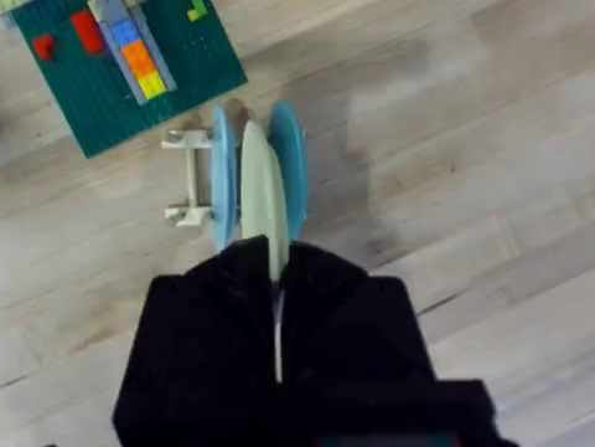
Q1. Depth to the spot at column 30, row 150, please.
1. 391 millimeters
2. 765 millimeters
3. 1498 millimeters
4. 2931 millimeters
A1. 1. 391 millimeters

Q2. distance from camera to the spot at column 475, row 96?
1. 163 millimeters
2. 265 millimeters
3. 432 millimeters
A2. 3. 432 millimeters

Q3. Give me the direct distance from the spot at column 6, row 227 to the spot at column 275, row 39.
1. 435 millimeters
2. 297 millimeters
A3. 2. 297 millimeters

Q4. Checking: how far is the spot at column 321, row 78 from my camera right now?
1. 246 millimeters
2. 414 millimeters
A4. 2. 414 millimeters

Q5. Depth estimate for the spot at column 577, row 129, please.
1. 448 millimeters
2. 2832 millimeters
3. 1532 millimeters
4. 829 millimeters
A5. 1. 448 millimeters

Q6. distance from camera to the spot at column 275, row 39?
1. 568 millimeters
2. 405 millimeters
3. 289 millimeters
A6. 2. 405 millimeters

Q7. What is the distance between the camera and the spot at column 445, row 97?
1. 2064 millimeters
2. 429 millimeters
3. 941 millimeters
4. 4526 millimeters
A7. 2. 429 millimeters

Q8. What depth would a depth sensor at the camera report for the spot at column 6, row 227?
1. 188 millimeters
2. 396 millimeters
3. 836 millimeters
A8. 2. 396 millimeters

